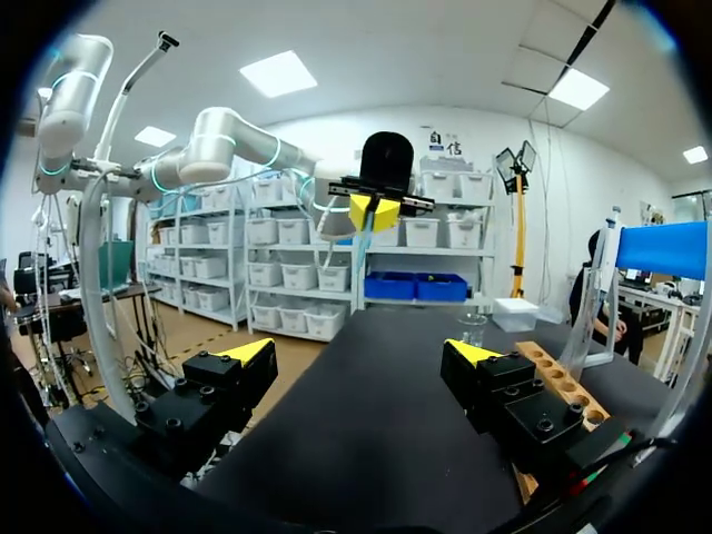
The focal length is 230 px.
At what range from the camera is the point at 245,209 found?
7.274 ft

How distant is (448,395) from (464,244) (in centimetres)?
168.5

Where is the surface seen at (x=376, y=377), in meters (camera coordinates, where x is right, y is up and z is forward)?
(0.027, -0.198, 0.360)

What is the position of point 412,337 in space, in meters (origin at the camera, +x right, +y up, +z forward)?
(0.126, -0.189, 0.542)

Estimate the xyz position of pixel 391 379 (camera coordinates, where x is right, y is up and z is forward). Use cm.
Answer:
(5.1, -20.0, 35.3)

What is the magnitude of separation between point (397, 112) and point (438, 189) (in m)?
1.24

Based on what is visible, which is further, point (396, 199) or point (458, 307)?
point (458, 307)

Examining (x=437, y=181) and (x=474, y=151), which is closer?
(x=437, y=181)

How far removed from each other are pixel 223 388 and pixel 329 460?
0.20 metres

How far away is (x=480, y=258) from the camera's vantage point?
2188 mm

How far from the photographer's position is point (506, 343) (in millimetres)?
452

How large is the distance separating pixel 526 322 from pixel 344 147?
254.4 cm

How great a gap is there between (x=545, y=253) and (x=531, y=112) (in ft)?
5.56

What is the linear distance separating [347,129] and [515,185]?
1927 mm

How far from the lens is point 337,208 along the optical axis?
468mm

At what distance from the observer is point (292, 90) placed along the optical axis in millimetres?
1949

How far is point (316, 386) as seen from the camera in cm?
32.6

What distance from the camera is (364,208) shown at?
0.669ft

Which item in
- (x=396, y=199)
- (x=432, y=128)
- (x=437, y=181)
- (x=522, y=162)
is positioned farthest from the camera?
(x=432, y=128)

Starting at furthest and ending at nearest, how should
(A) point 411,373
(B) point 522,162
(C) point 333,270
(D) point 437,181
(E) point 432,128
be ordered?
(E) point 432,128 > (C) point 333,270 > (D) point 437,181 > (B) point 522,162 > (A) point 411,373

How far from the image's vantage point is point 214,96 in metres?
1.81

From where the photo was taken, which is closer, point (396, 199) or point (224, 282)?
point (396, 199)

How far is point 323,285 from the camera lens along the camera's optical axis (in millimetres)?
2108
